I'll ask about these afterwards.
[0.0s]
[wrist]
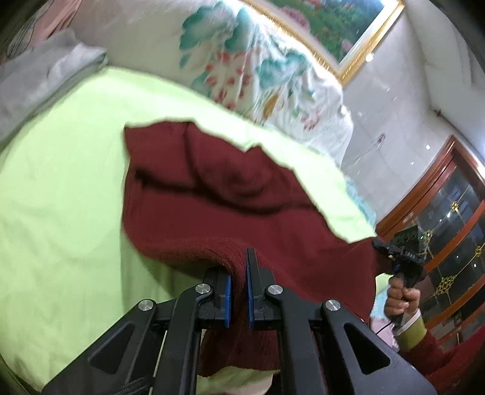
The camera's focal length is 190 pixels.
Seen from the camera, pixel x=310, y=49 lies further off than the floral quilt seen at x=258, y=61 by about 13 centimeters.
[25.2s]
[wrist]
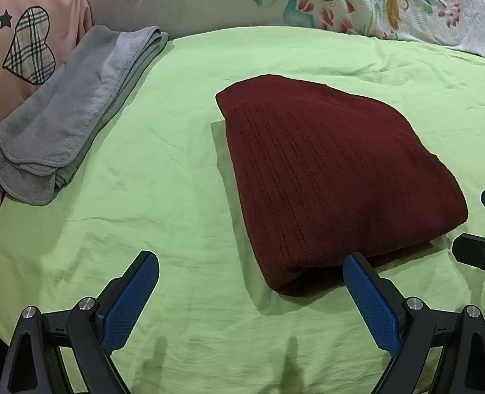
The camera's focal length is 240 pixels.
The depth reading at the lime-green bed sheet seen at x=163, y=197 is 27 centimeters.
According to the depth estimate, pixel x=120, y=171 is 30 centimeters from the camera.
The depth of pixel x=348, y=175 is 17 centimeters.
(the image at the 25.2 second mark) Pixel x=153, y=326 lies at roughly 18 centimeters from the camera.
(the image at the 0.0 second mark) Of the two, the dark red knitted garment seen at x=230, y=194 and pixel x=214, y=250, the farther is the dark red knitted garment seen at x=230, y=194.
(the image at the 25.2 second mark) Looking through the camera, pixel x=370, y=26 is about 44 centimeters away.
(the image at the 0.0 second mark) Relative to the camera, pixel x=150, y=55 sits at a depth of 40 centimeters.
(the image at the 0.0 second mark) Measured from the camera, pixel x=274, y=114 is 71 centimeters away.
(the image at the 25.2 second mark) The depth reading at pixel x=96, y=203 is 27 centimeters.
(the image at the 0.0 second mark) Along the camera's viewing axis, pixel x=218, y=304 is 7 centimeters out.
